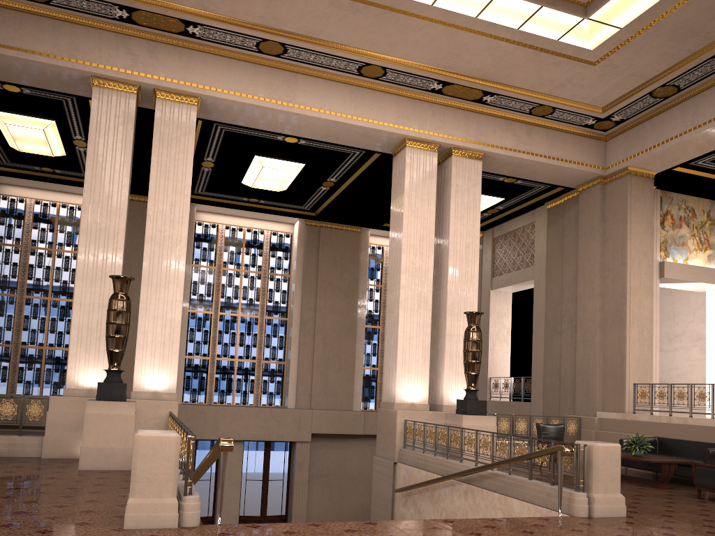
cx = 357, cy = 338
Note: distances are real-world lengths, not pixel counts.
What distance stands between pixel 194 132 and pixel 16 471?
6.29 m

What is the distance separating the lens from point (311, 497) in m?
18.3

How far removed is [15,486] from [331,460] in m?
12.2

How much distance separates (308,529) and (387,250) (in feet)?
50.0

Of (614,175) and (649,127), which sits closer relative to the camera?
(649,127)

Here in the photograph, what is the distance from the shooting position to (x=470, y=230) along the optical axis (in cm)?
1264

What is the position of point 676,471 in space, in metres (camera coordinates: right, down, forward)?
(5.18, 2.15, 9.97)

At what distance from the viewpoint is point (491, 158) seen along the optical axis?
43.0ft

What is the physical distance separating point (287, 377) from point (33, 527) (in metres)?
13.2

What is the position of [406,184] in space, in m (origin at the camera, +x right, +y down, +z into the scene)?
(0.98, -3.06, 12.23)

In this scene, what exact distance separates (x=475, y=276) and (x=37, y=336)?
38.4 ft

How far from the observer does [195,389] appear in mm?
17731

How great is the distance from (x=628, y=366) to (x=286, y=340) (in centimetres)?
978

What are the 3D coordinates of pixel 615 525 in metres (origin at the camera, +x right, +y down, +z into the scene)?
(2.69, 1.95, 6.42)

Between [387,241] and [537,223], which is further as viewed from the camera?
[387,241]

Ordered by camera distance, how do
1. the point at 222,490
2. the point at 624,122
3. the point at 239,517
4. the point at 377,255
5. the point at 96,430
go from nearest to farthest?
the point at 222,490 < the point at 96,430 < the point at 624,122 < the point at 239,517 < the point at 377,255

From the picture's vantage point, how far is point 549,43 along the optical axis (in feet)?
34.3

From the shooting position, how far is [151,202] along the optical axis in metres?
10.6

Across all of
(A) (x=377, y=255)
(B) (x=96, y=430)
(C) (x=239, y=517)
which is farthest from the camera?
(A) (x=377, y=255)

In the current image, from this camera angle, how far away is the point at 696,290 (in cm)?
1554

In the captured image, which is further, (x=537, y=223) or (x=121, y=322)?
(x=537, y=223)

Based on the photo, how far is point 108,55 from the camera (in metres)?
10.3

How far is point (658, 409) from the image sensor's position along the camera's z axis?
14006mm
